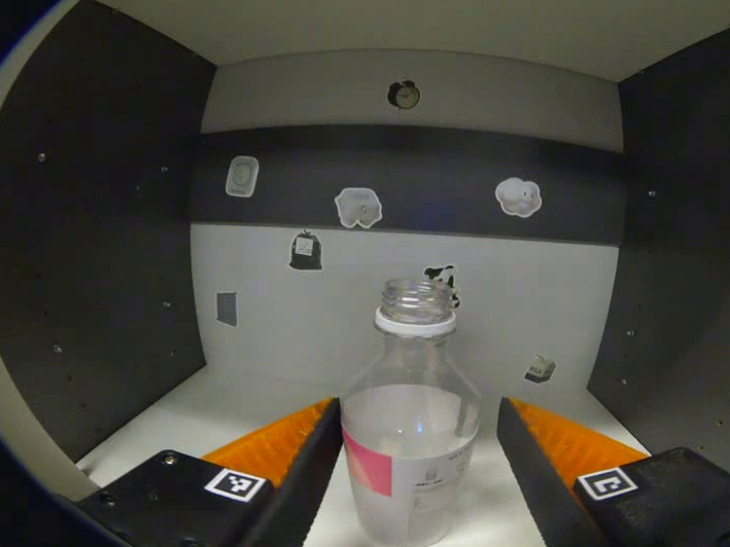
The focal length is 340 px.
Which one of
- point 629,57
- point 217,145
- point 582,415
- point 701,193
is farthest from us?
point 217,145

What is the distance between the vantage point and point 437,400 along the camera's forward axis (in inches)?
4.13

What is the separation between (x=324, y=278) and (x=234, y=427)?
0.192 m

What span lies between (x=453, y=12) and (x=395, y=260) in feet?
0.876

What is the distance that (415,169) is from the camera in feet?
0.939

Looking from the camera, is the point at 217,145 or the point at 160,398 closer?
the point at 160,398

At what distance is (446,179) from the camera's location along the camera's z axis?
28.2 cm

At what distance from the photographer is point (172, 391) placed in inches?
12.09

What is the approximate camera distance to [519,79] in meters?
0.247

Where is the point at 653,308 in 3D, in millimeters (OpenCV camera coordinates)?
(246, 40, 203)

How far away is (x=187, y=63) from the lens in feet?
0.816

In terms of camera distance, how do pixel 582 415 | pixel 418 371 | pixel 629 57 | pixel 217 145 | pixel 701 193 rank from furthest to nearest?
pixel 217 145, pixel 582 415, pixel 629 57, pixel 701 193, pixel 418 371

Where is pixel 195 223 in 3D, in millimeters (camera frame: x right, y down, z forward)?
(-200, -62, 344)

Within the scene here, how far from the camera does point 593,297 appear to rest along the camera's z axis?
0.275 metres

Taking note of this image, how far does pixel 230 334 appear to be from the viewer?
1.197 feet

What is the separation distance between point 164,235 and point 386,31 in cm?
31.9

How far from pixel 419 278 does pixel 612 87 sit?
323mm

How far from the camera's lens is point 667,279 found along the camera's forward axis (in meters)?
0.186

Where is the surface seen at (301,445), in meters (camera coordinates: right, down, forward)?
(-0.027, 0.075, 0.110)

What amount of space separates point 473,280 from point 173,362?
0.337 m

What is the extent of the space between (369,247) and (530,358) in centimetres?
21.1

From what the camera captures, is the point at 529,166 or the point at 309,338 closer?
the point at 529,166

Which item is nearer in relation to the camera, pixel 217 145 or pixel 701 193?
pixel 701 193
